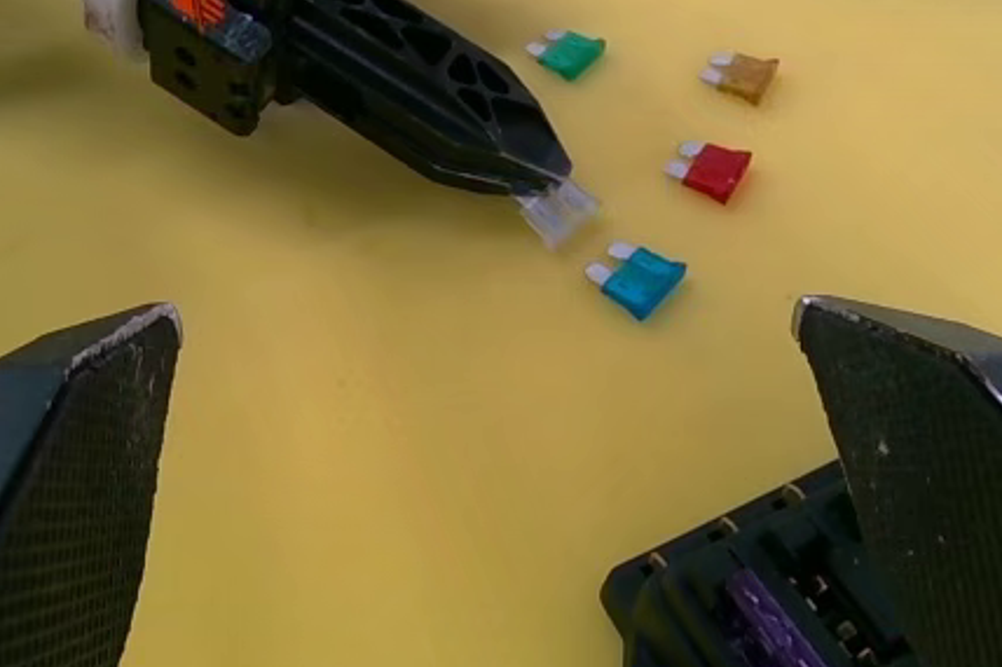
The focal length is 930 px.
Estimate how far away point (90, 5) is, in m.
0.228
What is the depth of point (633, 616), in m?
0.163
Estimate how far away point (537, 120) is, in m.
0.239
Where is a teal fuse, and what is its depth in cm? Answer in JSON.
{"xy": [637, 282], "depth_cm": 22.7}
